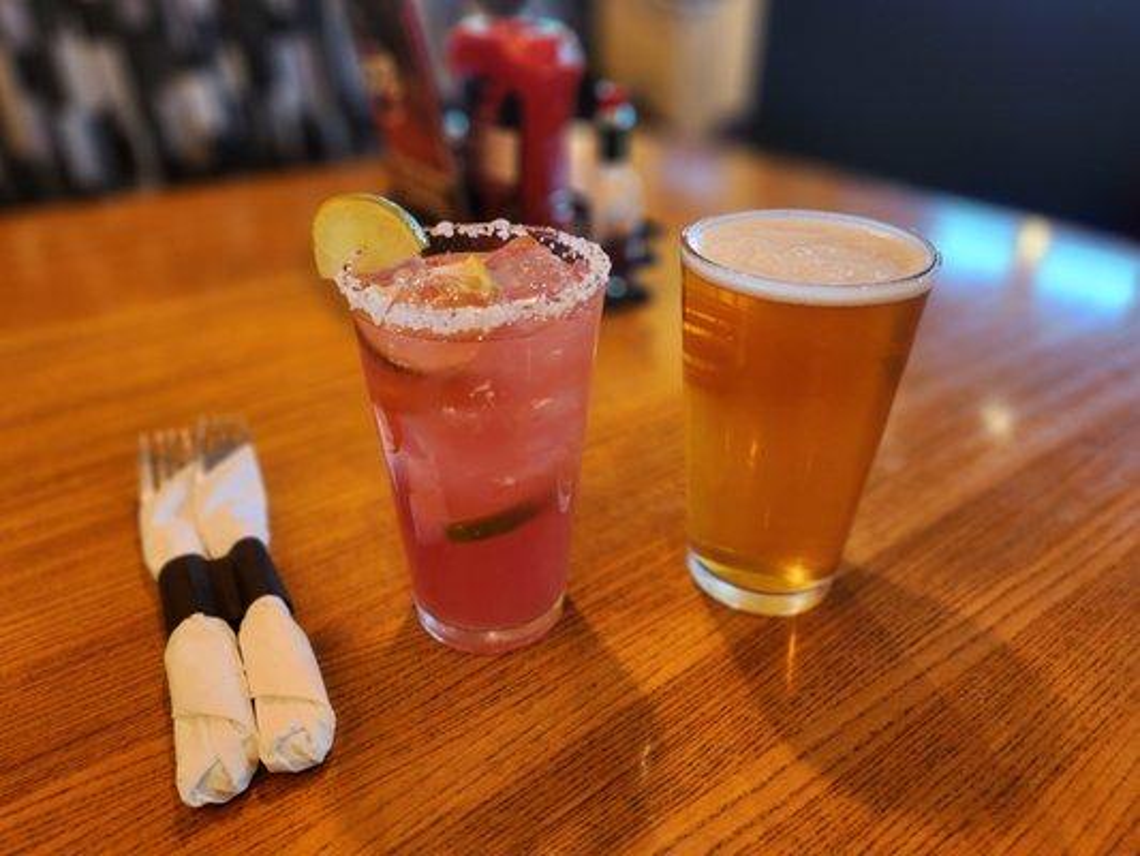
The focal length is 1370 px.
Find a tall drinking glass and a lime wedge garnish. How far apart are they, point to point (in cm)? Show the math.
Tall drinking glass: at (484, 418), depth ≈ 48.8 cm
Lime wedge garnish: at (364, 234), depth ≈ 49.4 cm
Gap in the image plane ≈ 7.9 cm
Depth gap = 49.4 - 48.8 = 0.6 cm
Distance = sqrt(gap in the image plane^2 + depth gap^2) = sqrt(7.9^2 + 0.6^2) = 7.9 cm
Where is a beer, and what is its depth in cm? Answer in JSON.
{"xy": [790, 392], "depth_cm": 51.2}
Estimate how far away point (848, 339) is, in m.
0.50
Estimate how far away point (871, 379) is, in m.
0.51
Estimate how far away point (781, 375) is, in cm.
50.9
